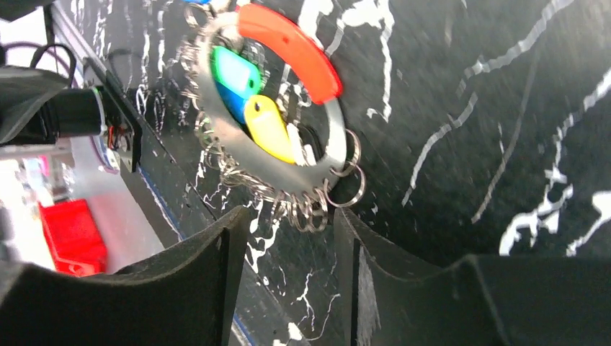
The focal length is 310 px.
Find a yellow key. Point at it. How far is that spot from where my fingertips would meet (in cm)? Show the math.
Where the fingertips would meet: at (289, 213), depth ≈ 14.9 cm
Yellow key: at (266, 125), depth ≈ 18.3 cm
Ahead = object depth − fingertip depth = 18.3 − 14.9 = 3.4 cm
Right of the fingertips ≈ -1.5 cm
Down from the fingertips ≈ -4.7 cm
Distance = √(ahead² + right² + down²) = √(3.4² + (-1.5)² + (-4.7)²) = 6.0 cm
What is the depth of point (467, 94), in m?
0.115
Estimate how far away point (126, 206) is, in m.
0.456
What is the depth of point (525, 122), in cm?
10.4
